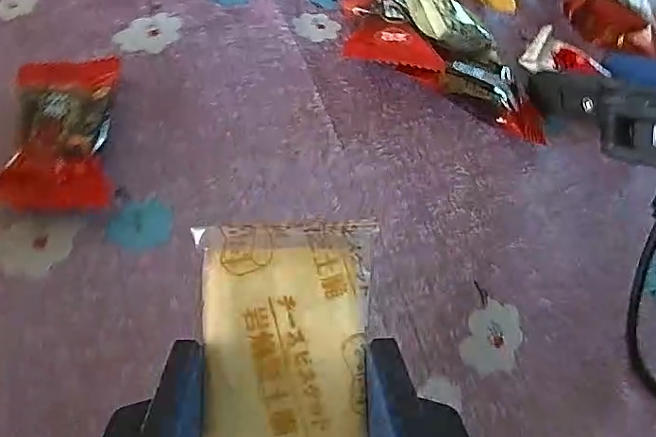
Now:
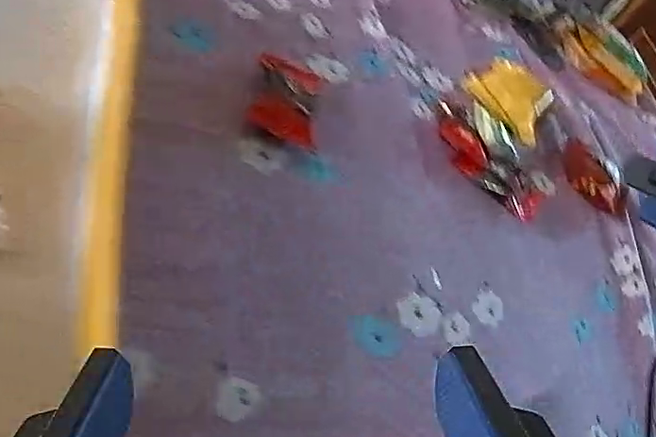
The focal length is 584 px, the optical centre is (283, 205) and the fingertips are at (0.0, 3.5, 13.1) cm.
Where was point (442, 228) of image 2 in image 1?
[384, 224]
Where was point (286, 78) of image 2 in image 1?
[56, 96]
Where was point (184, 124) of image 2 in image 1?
out of view
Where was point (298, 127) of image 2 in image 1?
[74, 177]
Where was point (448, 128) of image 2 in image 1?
[369, 40]
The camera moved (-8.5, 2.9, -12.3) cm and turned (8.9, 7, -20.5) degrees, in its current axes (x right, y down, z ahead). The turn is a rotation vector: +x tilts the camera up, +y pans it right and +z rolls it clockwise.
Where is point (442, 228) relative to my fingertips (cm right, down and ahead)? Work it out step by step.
In image 1: (384, 224)
Lens distortion: small
Corrected for the turn = (384, 224) rotated by (-8.9, -7, 20.5) degrees = (285, 335)
Parallax in x = 285 - 442 = -157 px
Pixels from centre = 285 - 283 = 2 px
Depth = (focal length * move right - pixels from centre * move ahead) / parallax = (584 * (-8.5) - 2 * (-12.3)) / (-157) = (-4964 - (-24.6)) / (-157) = -4939.4 / (-157) = 31.5 cm
Right of the camera: about 8.8 cm
Down from the camera: about 1.3 cm
Offset = (right, down, depth) - fingertips = (8.8, 1.3, 31.5) - (0.0, 3.5, 13.1) = (8.8, -2.2, 18.4) cm
Is that point where the fingertips would close? no
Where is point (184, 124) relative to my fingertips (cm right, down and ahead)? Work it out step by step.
In image 1: out of view, so can't triangulate
Estimated depth: about 26.0 cm
Right of the camera = (x - centre x) * depth / focal length = (184 - 283) * 26.0 / 584 = -4.4 cm
Down from the camera = (y - centre y) * depth / focal length = (124 - 205) * 26.0 / 584 = -3.6 cm
Offset = (right, down, depth) - fingertips = (-4.4, -3.6, 26.0) - (0.0, 3.5, 13.1) = (-4.4, -7.1, 12.9) cm
Is that point where the fingertips would close? no
